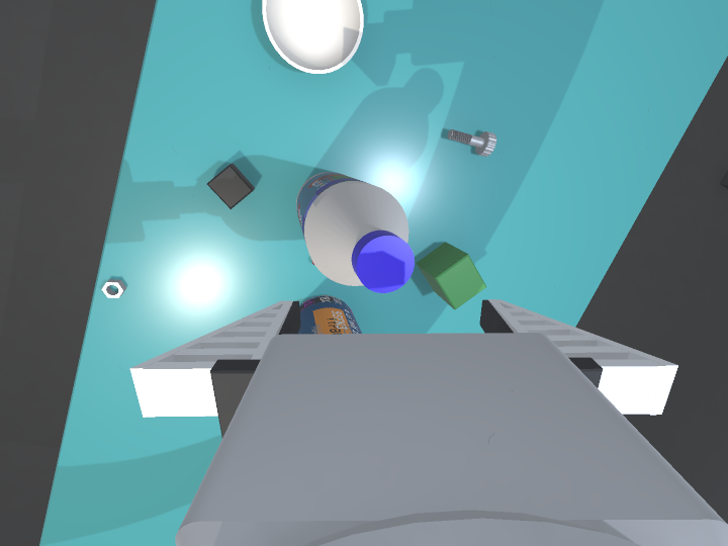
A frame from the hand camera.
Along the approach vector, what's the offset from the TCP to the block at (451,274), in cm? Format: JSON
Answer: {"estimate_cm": 21.3}
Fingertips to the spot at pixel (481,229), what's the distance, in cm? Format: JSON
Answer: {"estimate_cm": 31.2}
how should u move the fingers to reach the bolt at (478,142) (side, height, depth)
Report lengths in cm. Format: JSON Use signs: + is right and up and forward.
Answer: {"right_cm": 10.8, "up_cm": 6.6, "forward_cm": 26.3}
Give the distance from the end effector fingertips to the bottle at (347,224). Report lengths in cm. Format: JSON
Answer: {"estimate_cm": 7.5}
